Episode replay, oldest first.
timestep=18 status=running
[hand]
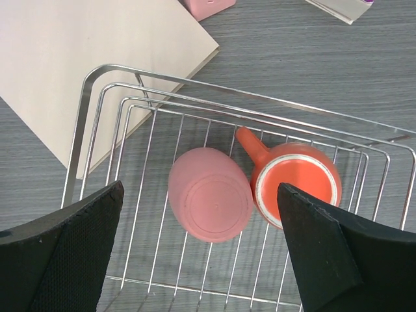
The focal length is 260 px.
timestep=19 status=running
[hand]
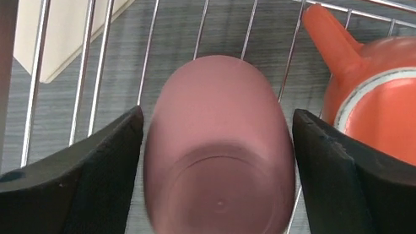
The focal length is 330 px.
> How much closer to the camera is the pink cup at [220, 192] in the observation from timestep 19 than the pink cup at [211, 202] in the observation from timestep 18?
2.9 inches.
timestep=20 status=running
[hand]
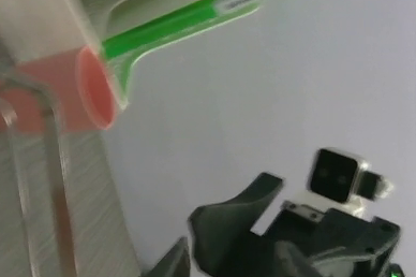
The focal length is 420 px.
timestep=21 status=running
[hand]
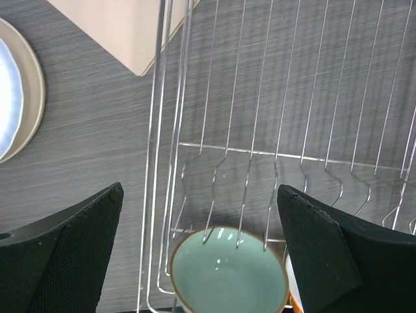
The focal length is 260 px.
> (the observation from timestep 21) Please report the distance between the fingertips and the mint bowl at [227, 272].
About 6.7 inches.
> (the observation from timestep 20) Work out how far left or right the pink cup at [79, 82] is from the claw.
Left: 5.5 inches.
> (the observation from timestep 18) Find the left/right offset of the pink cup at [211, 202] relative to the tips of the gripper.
Right: 0.2 inches.
